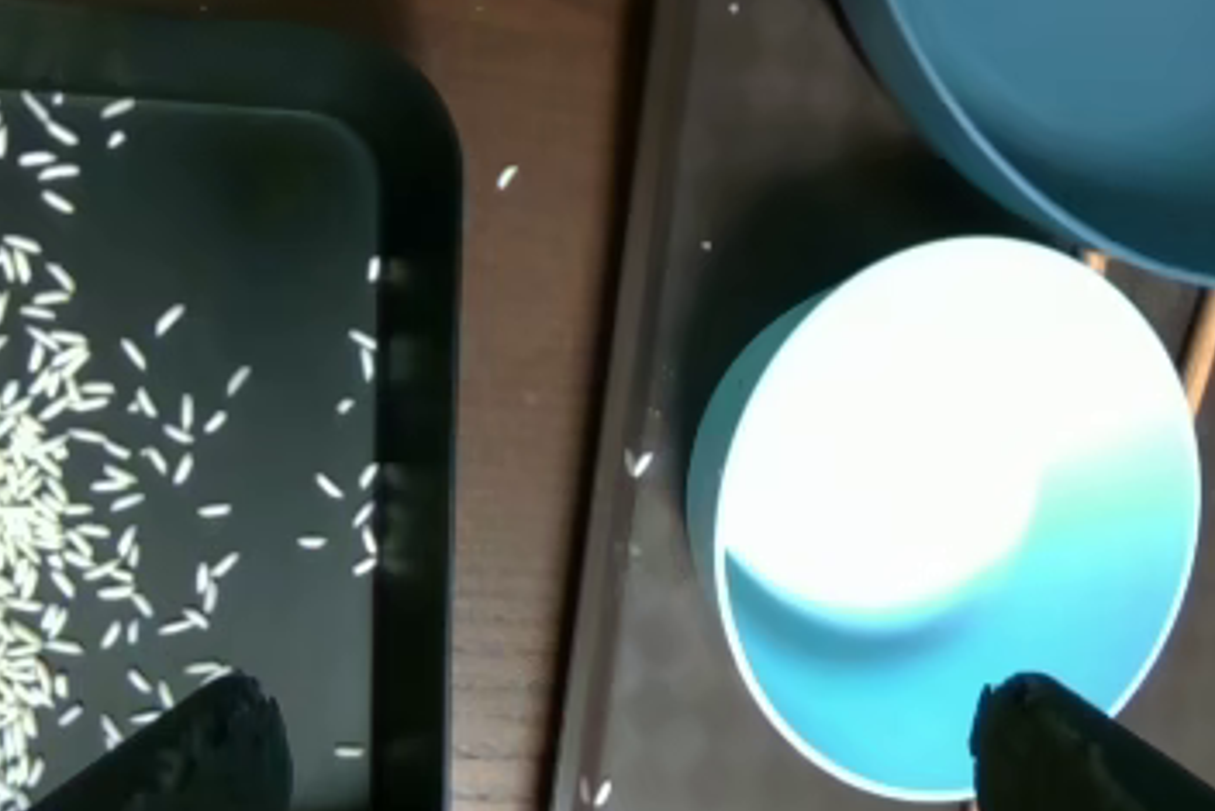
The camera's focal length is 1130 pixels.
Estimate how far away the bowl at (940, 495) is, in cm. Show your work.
Actual span ~ 11.6 cm
Edges: (728, 641), (1176, 381)
Span in the image = sqrt((1176 - 728)**2 + (641 - 381)**2) = 518 px
Distance from the camera = focal length * actual span / span in the image = 1130 * 11.6 / 518 = 25.3 cm
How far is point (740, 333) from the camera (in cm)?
26.6
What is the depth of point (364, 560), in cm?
24.1
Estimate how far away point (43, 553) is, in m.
0.220
